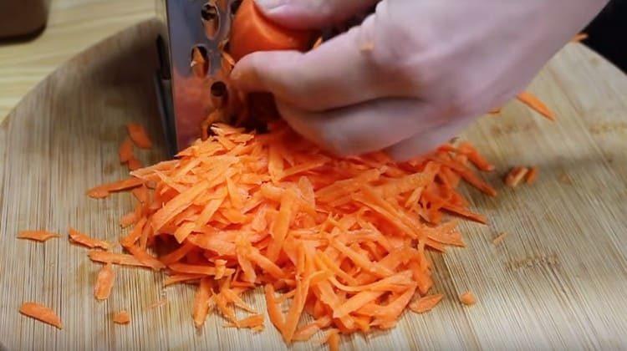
**Question:** Before I go further, how long is the loose carrot shred located at (x=114, y=258)? Say it as you would aloud.
**Answer:** One inch.

**Question:** Find the distance between the carrot crumb located at (x=41, y=313) and the camera. Say it as you would aloud.
**Answer:** Twenty-two inches.

